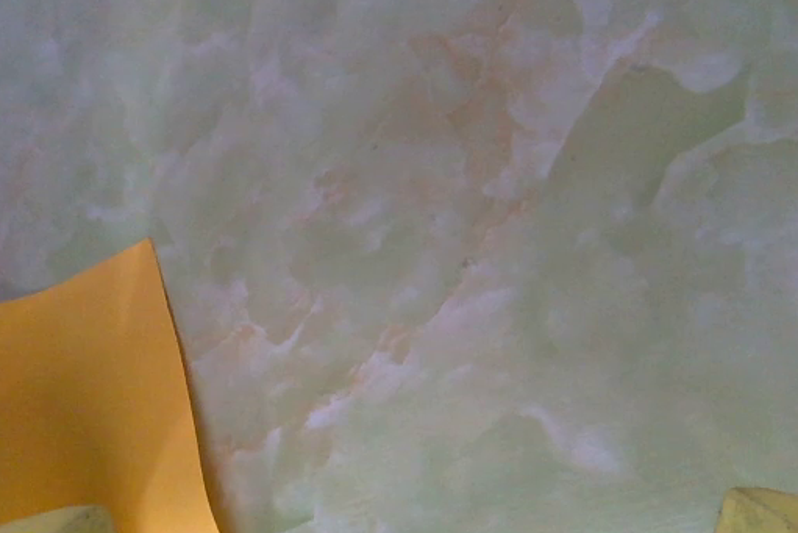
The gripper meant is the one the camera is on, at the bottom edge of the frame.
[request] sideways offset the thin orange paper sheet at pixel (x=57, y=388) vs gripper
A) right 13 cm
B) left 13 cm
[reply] B
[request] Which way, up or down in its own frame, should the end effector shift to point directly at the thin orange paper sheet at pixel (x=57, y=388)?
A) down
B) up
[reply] A
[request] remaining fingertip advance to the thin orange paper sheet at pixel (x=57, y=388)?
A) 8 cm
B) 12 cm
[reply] B
